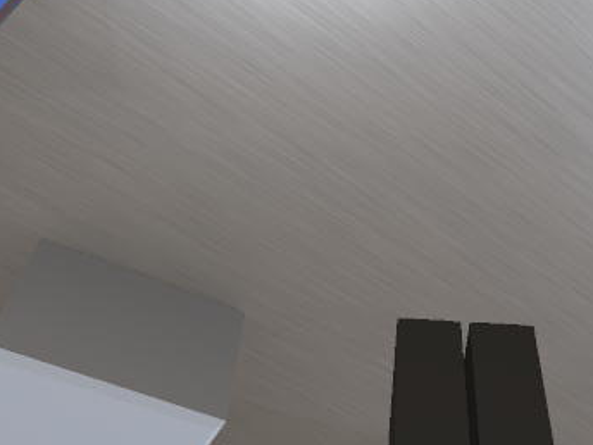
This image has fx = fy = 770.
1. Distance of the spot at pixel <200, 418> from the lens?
~13.2 cm
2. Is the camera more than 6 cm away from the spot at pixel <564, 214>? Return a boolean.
True
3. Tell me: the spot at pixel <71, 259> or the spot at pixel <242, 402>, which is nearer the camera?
The spot at pixel <71, 259>
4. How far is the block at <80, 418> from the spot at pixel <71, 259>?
~2.8 cm
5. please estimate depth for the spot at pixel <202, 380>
~13.7 cm
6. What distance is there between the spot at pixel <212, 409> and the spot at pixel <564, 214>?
~6.9 cm
